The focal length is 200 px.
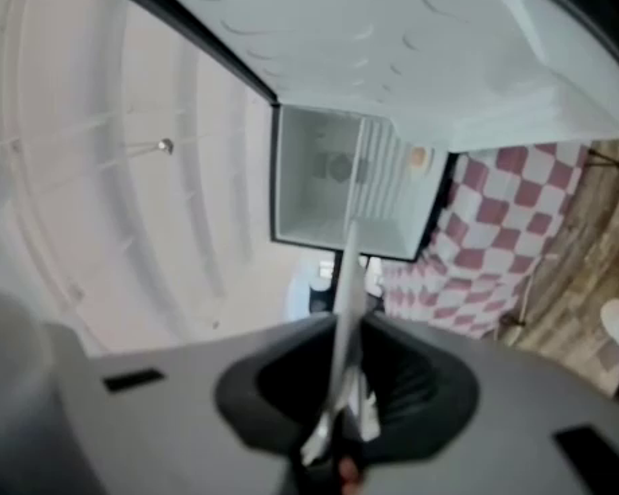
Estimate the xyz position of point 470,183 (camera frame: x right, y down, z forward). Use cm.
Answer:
(34.5, -13.1, 33.8)

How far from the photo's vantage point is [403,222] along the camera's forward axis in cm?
63.2

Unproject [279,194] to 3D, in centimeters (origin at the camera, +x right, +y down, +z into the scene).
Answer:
(-8.2, -13.7, 52.3)

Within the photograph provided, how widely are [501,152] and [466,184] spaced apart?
0.353ft

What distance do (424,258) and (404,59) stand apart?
0.534 m

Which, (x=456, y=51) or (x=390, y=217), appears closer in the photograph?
(x=456, y=51)

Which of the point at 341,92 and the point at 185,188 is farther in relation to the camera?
the point at 185,188

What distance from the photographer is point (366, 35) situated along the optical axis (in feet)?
0.381

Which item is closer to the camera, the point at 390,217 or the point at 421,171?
the point at 421,171

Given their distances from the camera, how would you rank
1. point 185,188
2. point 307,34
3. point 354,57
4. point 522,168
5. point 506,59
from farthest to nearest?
point 185,188, point 522,168, point 354,57, point 307,34, point 506,59

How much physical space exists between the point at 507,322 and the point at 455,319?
0.504 meters

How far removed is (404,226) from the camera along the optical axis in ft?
2.011

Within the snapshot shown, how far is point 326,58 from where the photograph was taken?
0.566 feet

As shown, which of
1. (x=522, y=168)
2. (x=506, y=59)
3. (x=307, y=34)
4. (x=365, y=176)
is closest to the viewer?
(x=506, y=59)

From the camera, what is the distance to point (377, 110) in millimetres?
298

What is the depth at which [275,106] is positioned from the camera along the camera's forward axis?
39.7 cm

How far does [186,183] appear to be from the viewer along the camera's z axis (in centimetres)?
198.1

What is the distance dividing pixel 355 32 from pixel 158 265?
242.6 cm

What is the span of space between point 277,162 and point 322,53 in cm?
32.2

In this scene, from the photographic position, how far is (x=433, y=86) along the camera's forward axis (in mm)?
171

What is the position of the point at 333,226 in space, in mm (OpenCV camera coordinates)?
(76, -68, 657)

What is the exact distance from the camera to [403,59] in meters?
0.138

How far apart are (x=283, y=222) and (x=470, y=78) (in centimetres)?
54.2
